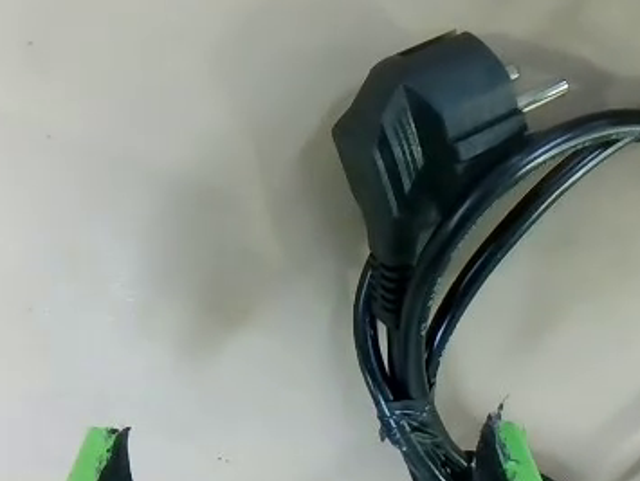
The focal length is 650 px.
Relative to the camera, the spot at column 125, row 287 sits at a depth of 0.180 m.
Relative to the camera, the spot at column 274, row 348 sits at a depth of 0.186 m.
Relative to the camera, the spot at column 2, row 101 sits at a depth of 0.162 m.
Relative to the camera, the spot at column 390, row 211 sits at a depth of 0.141 m.
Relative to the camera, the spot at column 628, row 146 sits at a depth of 0.169 m.
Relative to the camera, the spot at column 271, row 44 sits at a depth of 0.159 m.
